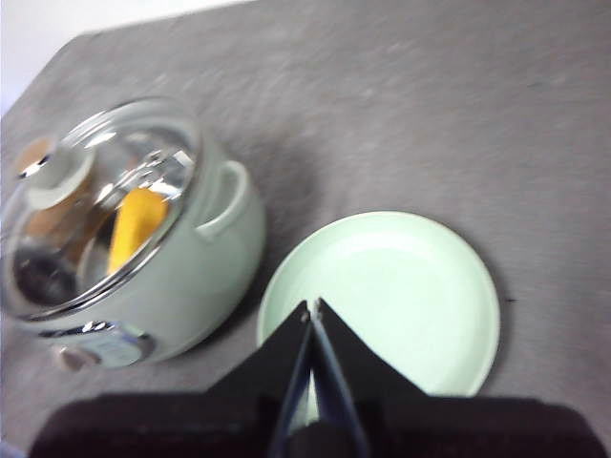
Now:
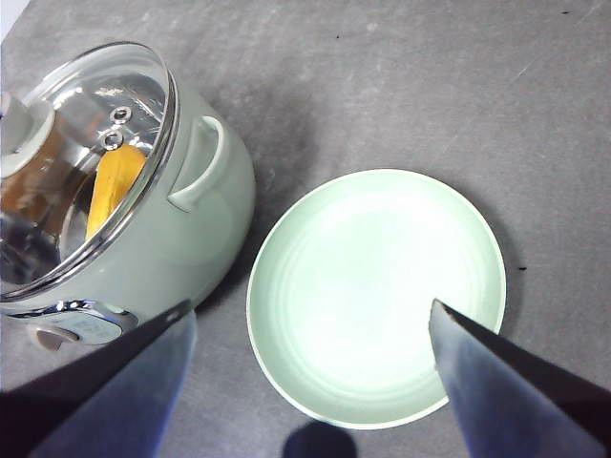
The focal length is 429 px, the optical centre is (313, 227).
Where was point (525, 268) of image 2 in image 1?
[513, 300]
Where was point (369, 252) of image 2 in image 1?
[372, 286]
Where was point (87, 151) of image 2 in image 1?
[109, 191]
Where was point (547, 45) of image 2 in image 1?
[523, 110]
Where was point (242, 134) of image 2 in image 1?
[253, 180]
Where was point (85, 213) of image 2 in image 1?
[105, 245]
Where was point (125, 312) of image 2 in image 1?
[146, 335]
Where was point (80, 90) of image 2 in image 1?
[112, 136]
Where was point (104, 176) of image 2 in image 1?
[128, 213]
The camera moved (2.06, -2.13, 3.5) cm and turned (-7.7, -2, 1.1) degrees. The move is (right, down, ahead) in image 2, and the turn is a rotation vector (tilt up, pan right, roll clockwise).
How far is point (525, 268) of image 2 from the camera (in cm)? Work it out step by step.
Match in image 1: (513, 300)
Lens distortion: small
With the camera's turn undone = (513, 300) rotated by (7.7, 2, -1.1) degrees = (530, 238)
Disparity in y = 238 - 268 = -30 px
Pixels from centre = 238 - 227 = 11 px
Depth = (focal length · move down - pixels from centre · move ahead) / disparity = (429 · (-2.13) - 11 · 3.5) / (-30) = (-913.77 - 38.5) / (-30) = -952.27 / (-30) = 31.7 cm
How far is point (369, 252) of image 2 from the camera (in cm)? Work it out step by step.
Match in image 1: (372, 286)
Lens distortion: small
With the camera's turn undone = (372, 286) rotated by (7.7, 2, -1.1) degrees = (387, 227)
Disparity in y = 227 - 252 = -25 px
Pixels from centre = 227 - 227 = 0 px
Depth = (focal length · move down - pixels from centre · move ahead) / disparity = (429 · (-2.13) - 0 · 3.5) / (-25) = (-913.77 - 0) / (-25) = -913.77 / (-25) = 36.6 cm
